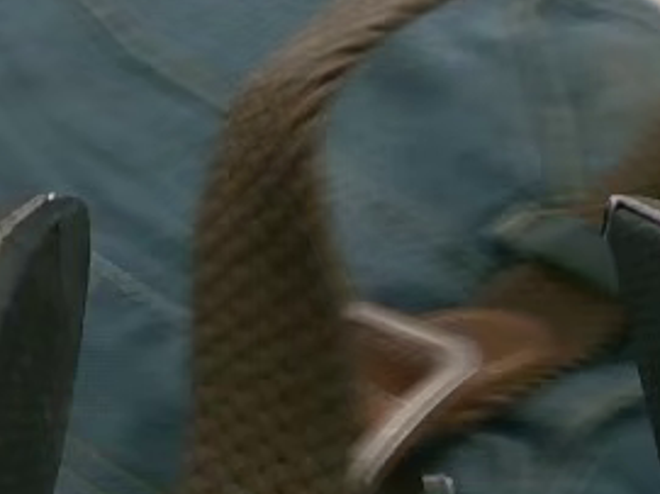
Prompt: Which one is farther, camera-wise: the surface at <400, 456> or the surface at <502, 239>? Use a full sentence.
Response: Of the surface at <400, 456> and the surface at <502, 239>, the one farther from the camera is the surface at <502, 239>.

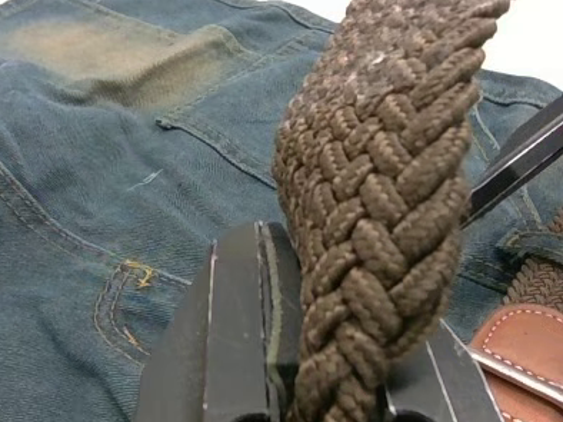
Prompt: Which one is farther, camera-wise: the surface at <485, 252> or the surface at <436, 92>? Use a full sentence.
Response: Of the surface at <485, 252> and the surface at <436, 92>, the one farther from the camera is the surface at <485, 252>.

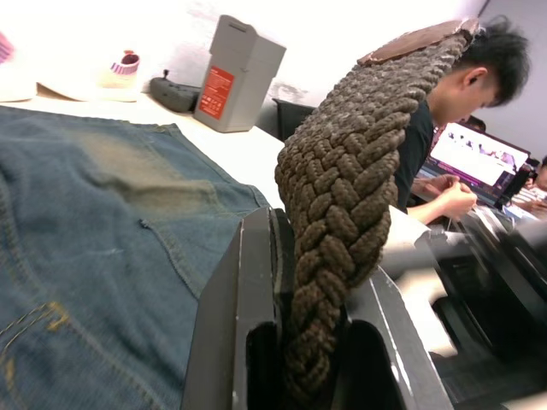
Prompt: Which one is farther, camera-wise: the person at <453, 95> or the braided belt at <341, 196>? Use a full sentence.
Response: Of the person at <453, 95> and the braided belt at <341, 196>, the one farther from the camera is the person.

